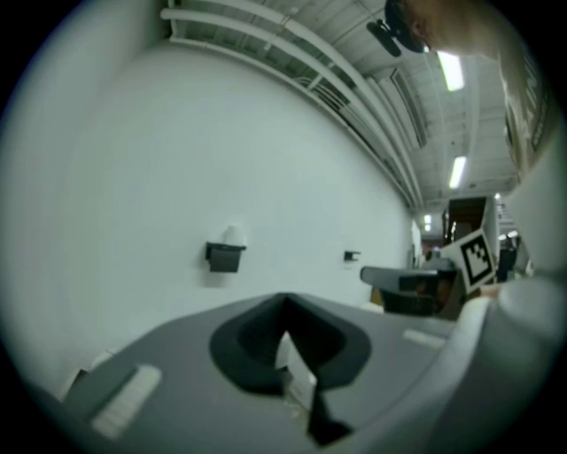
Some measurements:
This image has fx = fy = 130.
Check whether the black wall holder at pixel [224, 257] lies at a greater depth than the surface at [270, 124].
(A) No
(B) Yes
(A) No
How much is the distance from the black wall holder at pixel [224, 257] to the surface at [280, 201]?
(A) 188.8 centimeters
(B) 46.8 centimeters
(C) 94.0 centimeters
(B) 46.8 centimeters
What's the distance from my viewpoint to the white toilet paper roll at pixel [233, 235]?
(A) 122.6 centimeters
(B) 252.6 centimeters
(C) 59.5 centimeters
(C) 59.5 centimeters
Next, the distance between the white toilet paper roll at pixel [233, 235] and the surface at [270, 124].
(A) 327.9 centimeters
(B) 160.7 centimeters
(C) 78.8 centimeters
(C) 78.8 centimeters
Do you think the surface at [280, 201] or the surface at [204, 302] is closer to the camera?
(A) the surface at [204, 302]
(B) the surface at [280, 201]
(A) the surface at [204, 302]
